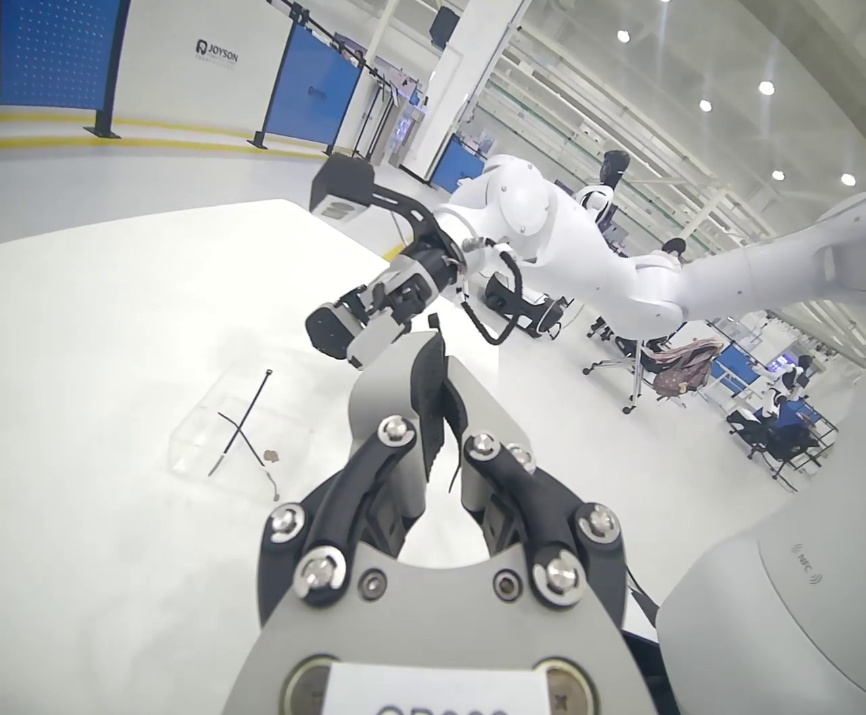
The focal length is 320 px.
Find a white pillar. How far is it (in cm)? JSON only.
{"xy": [482, 33], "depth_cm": 347.7}
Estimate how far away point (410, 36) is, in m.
4.216
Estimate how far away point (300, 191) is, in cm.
264.7
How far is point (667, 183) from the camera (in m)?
4.433
